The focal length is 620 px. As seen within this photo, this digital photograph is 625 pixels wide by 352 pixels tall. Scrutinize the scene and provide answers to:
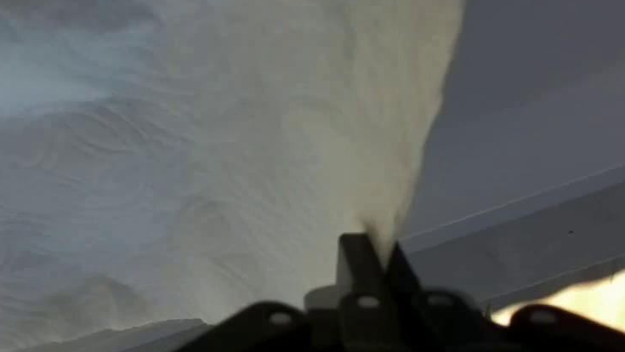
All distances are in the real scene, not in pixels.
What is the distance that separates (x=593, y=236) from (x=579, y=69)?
0.099 meters

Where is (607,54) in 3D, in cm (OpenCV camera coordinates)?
(11.4, -4.7, 26.1)

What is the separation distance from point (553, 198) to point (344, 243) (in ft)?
0.562

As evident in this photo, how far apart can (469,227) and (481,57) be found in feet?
0.290

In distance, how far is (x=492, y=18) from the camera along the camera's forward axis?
0.242 metres

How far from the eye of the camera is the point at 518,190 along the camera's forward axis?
0.295m

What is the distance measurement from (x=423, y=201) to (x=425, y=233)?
0.064ft

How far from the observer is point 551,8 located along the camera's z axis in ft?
0.801

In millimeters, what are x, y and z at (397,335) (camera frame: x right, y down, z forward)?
(16, 30, 117)

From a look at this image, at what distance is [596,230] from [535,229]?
33 millimetres

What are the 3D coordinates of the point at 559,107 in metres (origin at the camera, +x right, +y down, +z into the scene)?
(0.101, -0.028, 0.271)

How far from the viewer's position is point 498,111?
26.7cm

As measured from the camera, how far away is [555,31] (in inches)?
9.84

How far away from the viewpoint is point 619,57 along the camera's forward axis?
0.262 m

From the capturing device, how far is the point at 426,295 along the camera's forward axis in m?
0.134

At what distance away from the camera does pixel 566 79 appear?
0.264 metres

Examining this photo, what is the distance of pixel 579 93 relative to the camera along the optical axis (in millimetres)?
269

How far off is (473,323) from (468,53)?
148mm
